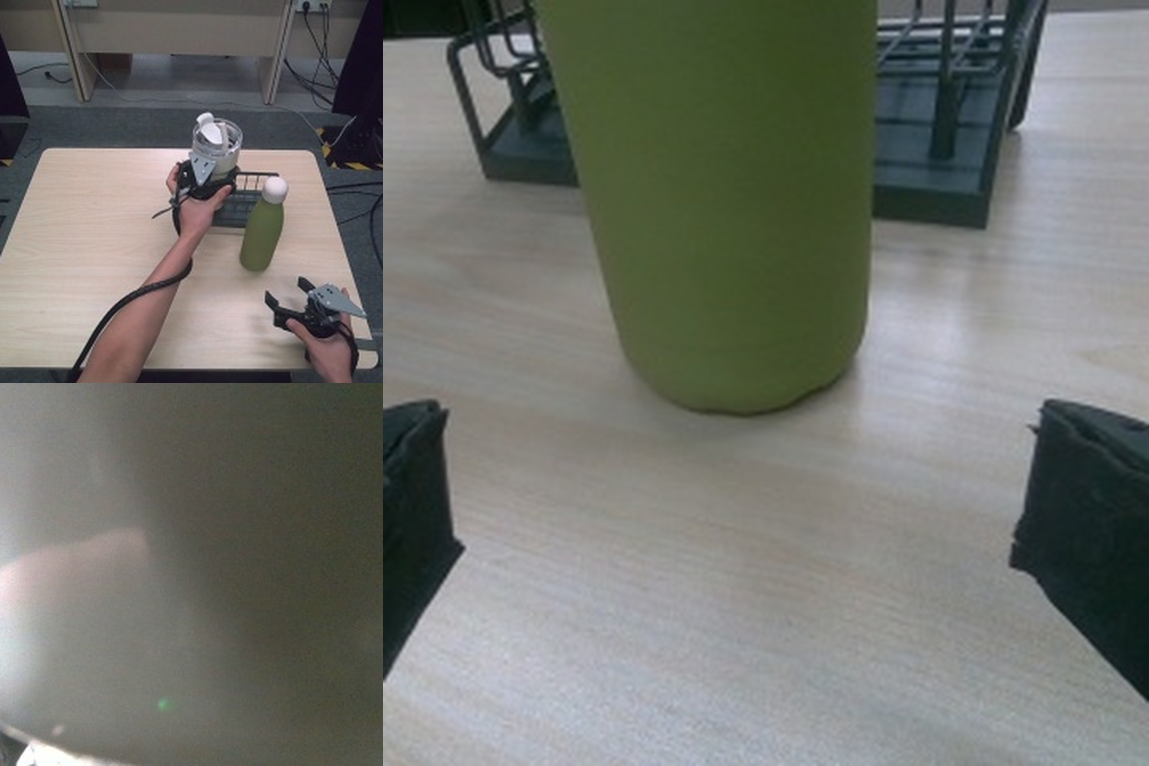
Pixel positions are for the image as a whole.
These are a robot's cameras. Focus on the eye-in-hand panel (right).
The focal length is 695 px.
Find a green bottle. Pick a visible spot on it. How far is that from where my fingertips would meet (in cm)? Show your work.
Where the fingertips would meet: pixel (724, 437), depth ≈ 11.2 cm
Green bottle: pixel (720, 193), depth ≈ 14.6 cm
Ahead = object depth - fingertip depth = 14.6 - 11.2 = 3.4 cm
Right of the fingertips ≈ 0.2 cm
Down from the fingertips ≈ -4.9 cm
Total distance = sqrt(ahead^2 + right^2 + down^2) = sqrt(3.4^2 + 0.2^2 + (-4.9)^2) = 6.0 cm
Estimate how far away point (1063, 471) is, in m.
0.086
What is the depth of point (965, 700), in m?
0.124
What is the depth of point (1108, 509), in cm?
7.8
